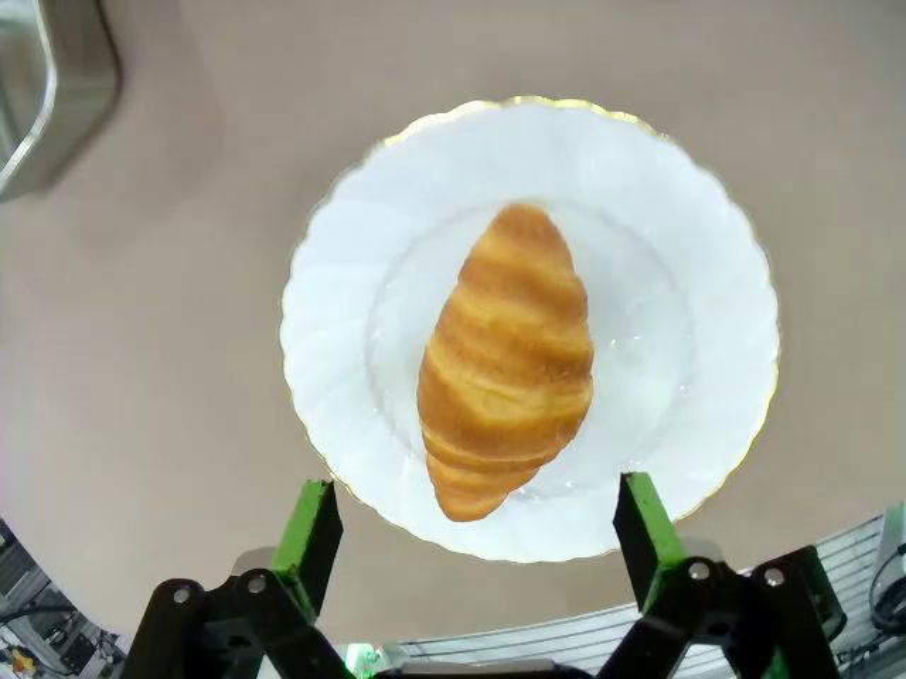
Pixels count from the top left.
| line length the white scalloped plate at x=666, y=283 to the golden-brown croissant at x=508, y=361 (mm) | 74 |
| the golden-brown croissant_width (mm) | 64 |
